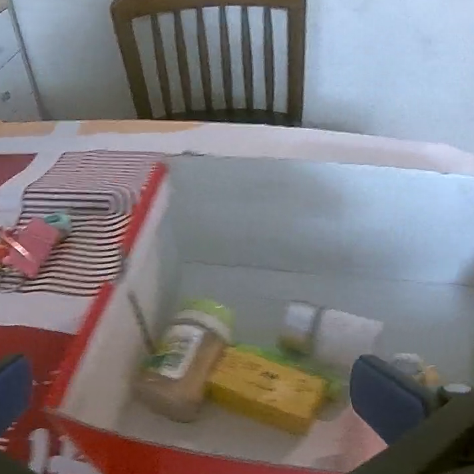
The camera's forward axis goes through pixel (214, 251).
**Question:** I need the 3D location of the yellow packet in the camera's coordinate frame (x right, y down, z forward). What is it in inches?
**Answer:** (1.8, 3.6, 12.0)

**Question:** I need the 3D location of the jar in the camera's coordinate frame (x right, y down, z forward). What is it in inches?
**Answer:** (-0.3, 3.1, 12.2)

